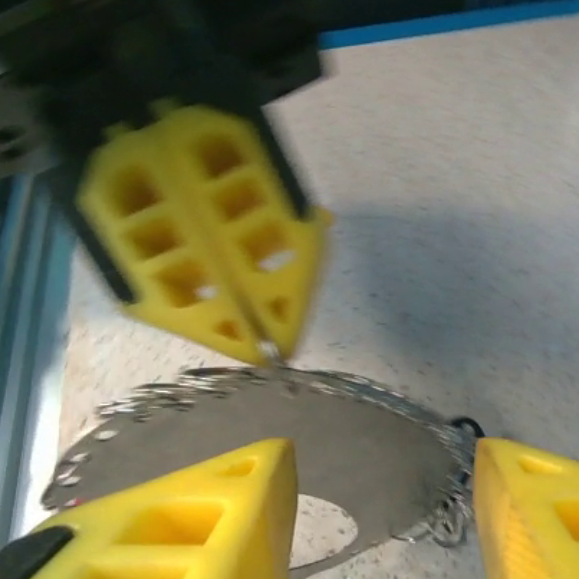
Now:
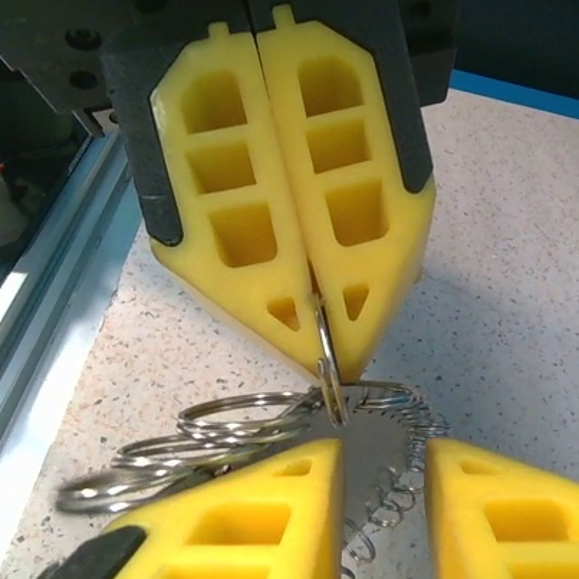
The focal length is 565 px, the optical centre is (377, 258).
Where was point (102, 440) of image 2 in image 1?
hidden
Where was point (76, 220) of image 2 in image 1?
[14, 291]
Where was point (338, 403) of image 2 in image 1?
moved
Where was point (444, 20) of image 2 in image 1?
moved
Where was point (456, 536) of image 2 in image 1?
on the gripper
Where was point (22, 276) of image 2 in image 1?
out of view
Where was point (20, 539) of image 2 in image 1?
hidden
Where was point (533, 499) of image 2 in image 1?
on the gripper
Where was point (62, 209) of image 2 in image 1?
out of view
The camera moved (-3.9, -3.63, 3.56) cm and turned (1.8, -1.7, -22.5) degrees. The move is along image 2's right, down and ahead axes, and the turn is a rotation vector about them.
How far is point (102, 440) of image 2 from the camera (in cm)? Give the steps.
Match in image 1: hidden, so can't triangulate
Estimated depth: about 25.6 cm
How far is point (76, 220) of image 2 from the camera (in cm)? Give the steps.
Match in image 1: (14, 291)
Lens distortion: small
Corrected for the turn = (14, 291) rotated by (-1.8, 1.7, 22.5) degrees = (49, 172)
Shift in y = 172 - 220 = -48 px
Pixels from centre = 172 - 258 = -86 px
Depth = (focal length * move down - pixels from centre * move ahead) / shift = (565 * (-3.63) - (-86) * 3.56) / (-48) = (-2050.95 - (-306.16)) / (-48) = -1744.79 / (-48) = 36.3 cm
